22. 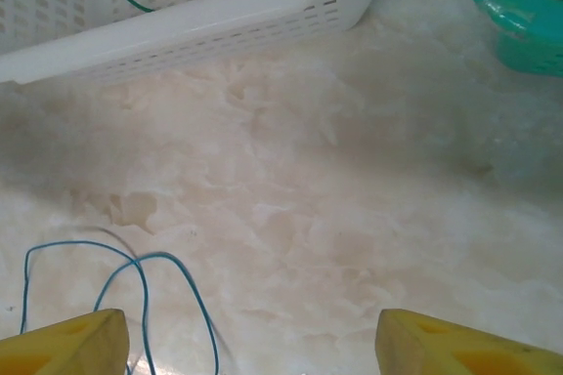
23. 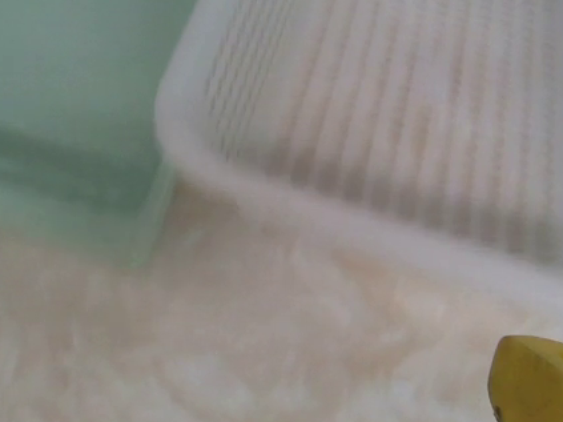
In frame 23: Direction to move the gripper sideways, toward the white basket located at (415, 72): right.
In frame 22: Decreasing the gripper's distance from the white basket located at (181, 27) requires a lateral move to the left.
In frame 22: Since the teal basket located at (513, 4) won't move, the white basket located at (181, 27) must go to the right in the image to meet it.
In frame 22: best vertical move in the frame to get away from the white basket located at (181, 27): down
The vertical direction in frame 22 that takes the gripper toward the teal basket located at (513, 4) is up.
